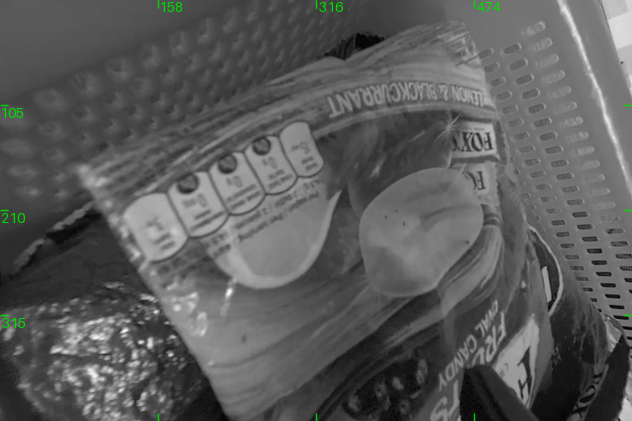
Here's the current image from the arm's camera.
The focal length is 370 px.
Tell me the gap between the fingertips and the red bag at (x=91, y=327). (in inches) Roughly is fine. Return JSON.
{"value_in": 3}

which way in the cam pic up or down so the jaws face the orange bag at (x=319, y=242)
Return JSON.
{"value": "up"}

